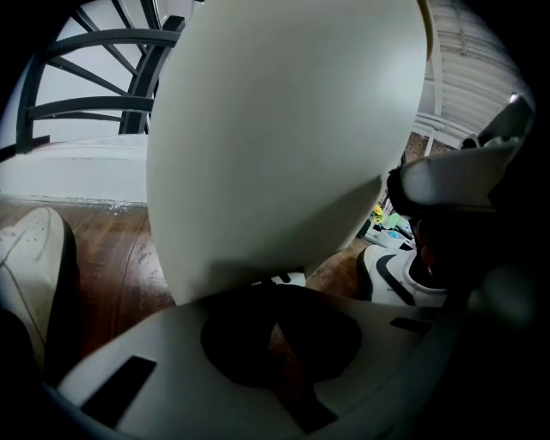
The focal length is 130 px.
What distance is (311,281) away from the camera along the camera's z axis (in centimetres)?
23.7

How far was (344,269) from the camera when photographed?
0.303 metres

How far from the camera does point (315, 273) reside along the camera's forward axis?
0.261 meters

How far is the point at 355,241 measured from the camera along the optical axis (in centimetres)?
53.0

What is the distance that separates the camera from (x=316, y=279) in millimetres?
246

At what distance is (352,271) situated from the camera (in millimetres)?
302

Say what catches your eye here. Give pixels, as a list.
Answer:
- bin [276,138]

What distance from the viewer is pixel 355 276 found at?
289 mm

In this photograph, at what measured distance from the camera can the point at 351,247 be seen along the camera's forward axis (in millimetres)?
448
